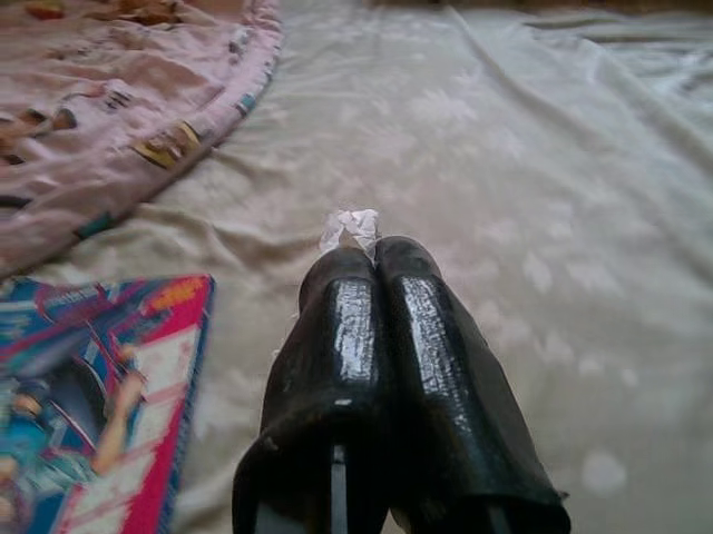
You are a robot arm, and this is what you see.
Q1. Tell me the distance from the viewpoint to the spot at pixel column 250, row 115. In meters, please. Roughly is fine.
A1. 0.57 meters.

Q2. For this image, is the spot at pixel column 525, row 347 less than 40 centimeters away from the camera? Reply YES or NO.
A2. YES.

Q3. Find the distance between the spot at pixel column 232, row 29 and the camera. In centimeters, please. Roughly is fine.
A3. 76 centimeters.

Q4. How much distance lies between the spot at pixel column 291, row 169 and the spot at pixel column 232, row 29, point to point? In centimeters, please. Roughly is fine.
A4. 43 centimeters.

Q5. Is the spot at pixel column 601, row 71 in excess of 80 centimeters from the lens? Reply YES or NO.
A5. NO.

